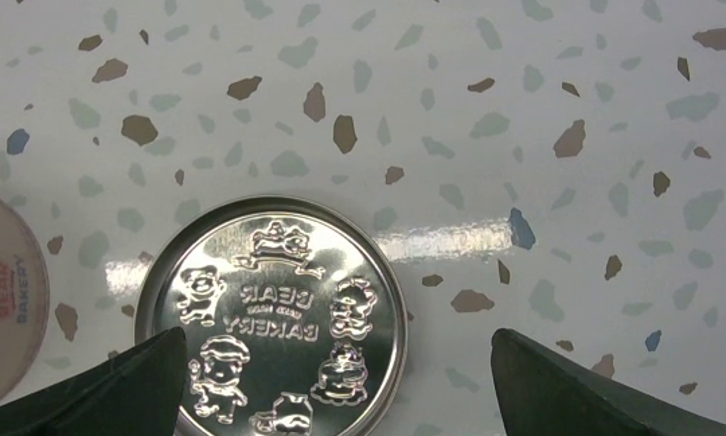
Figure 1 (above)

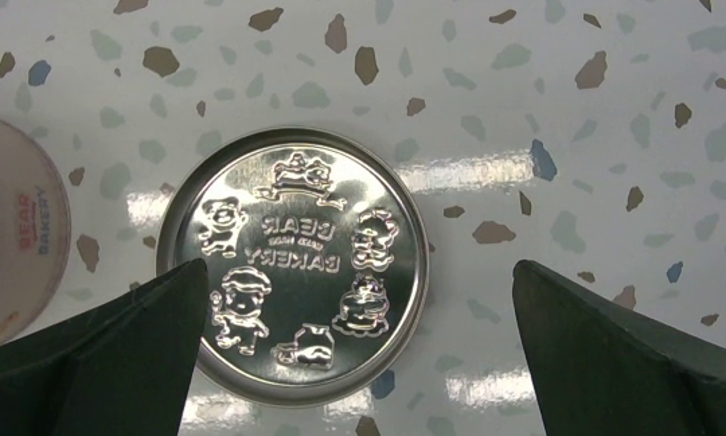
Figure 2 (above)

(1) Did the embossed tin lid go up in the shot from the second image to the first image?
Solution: No
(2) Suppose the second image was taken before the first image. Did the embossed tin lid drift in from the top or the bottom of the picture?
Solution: The top
